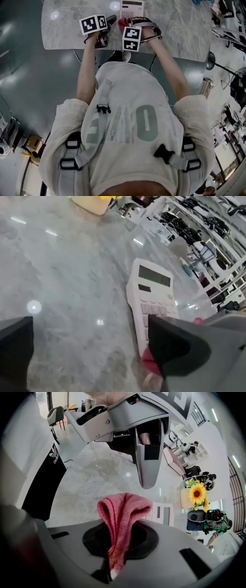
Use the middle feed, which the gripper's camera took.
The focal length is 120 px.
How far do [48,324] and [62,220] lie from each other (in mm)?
202

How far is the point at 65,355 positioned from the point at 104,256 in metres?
0.171

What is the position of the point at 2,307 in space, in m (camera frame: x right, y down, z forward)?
(-0.103, 0.020, 0.075)

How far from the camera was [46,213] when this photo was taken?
16.2cm

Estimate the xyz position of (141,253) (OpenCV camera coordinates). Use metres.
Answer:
(0.059, -0.117, 0.346)

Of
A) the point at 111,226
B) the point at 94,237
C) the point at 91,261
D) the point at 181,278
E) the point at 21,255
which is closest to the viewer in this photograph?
the point at 21,255

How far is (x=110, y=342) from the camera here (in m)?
0.141

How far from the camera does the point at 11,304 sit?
8.2 centimetres

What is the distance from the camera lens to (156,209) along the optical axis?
2.198 metres

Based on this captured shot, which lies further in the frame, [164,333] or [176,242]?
[176,242]

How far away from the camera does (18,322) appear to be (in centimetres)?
7.4

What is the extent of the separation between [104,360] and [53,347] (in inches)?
2.13

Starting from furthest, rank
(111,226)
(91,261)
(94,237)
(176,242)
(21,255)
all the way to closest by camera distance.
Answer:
(176,242) → (111,226) → (94,237) → (91,261) → (21,255)

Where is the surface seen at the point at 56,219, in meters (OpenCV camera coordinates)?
(-0.124, -0.141, 0.174)

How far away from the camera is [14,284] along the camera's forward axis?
8.9 cm

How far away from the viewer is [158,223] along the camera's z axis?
217.6 centimetres

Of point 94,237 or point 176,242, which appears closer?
point 94,237

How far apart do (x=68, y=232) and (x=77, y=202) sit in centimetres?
16.9

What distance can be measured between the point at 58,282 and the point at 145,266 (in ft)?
0.454

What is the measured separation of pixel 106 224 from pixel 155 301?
249mm

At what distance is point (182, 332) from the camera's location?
0.089 m

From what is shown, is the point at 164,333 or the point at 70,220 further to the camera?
the point at 70,220

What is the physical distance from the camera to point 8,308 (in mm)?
78
